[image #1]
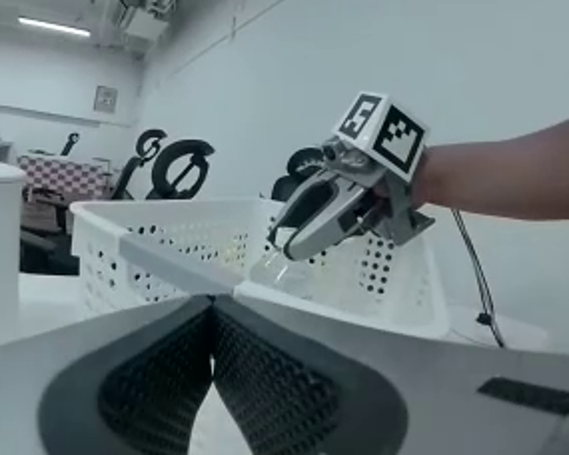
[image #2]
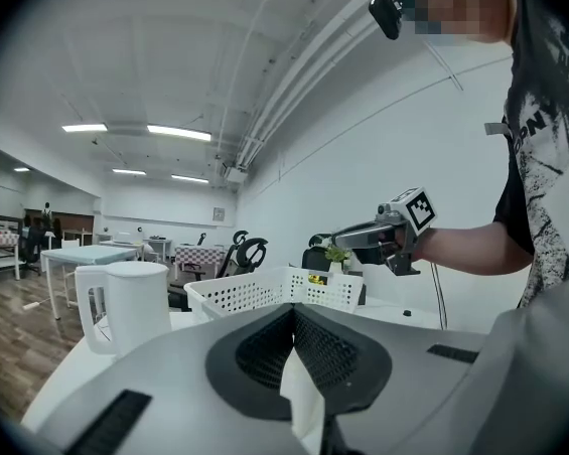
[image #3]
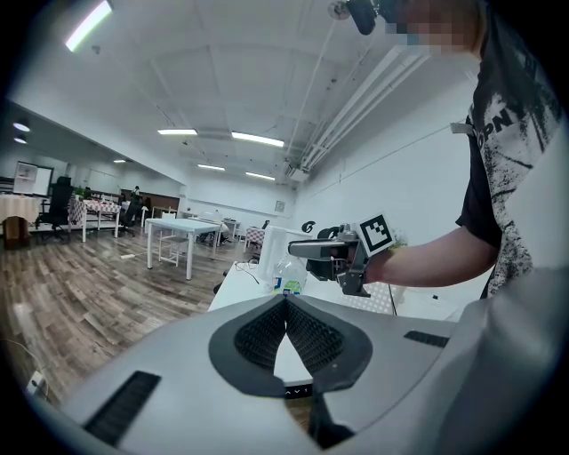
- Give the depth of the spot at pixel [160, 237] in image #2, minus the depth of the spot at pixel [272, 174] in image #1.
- 3.00m
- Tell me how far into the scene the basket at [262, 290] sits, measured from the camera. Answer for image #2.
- about 0.41m
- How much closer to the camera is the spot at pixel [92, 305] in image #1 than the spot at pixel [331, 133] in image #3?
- 2.03m
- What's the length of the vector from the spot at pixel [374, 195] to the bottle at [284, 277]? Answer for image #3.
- about 1.91m
